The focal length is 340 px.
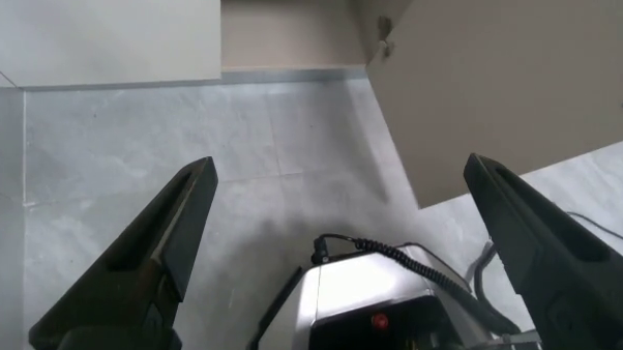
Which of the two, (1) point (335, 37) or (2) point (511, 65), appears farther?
(1) point (335, 37)

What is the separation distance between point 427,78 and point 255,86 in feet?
1.507

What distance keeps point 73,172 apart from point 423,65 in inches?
30.83

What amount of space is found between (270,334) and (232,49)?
1.995ft

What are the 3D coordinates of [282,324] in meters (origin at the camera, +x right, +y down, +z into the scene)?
(-0.050, 0.253, 0.566)

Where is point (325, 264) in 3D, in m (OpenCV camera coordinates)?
(0.024, 0.157, 0.592)

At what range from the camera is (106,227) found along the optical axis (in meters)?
0.736

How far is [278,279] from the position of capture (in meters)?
0.795

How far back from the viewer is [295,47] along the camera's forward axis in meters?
0.826

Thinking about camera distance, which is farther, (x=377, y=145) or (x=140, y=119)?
(x=377, y=145)

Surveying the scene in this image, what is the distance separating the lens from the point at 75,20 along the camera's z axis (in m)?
0.541

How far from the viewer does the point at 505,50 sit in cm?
52.3

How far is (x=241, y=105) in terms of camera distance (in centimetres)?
89.7

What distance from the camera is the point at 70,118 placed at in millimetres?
774

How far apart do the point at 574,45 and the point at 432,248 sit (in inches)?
23.55

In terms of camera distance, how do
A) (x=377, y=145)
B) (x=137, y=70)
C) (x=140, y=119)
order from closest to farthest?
(x=137, y=70) → (x=140, y=119) → (x=377, y=145)

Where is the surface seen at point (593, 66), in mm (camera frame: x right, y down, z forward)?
(359, -138, 422)

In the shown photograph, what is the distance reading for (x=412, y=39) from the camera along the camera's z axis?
70.1cm

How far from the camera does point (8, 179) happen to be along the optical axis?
67.4cm

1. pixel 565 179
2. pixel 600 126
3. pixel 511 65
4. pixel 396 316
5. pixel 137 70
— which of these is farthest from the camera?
pixel 565 179

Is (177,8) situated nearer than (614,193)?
Yes

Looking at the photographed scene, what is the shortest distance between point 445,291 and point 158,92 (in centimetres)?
79.5

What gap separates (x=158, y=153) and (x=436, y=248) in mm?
750
